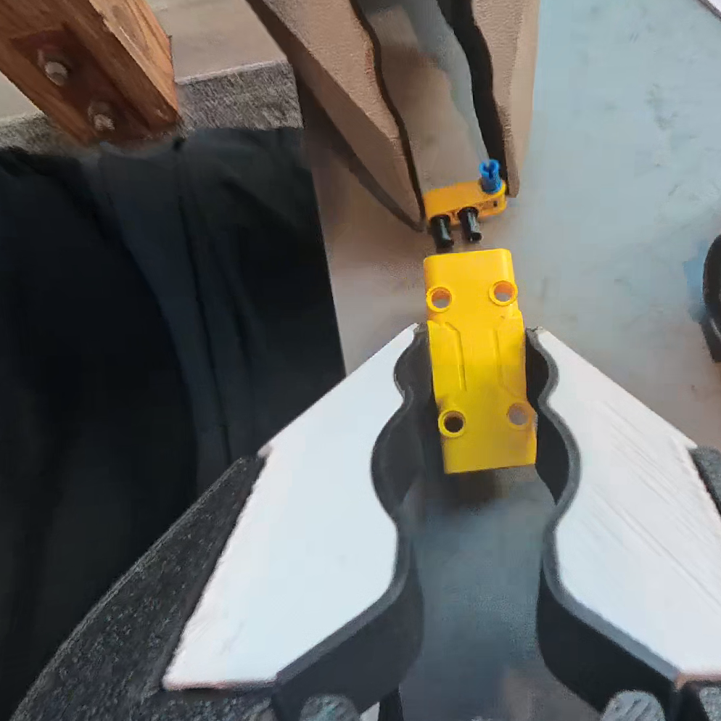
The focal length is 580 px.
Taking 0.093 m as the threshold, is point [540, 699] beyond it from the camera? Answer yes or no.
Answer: yes
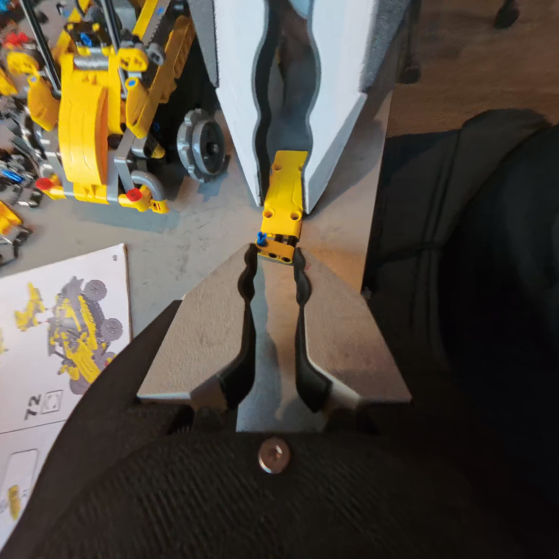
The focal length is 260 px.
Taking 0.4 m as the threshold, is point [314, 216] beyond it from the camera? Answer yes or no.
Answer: no
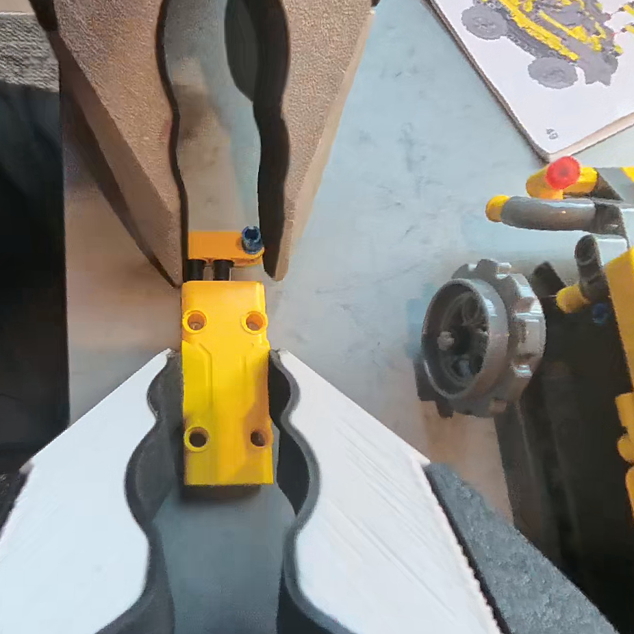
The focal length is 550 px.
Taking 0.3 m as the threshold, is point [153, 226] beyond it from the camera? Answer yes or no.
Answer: no
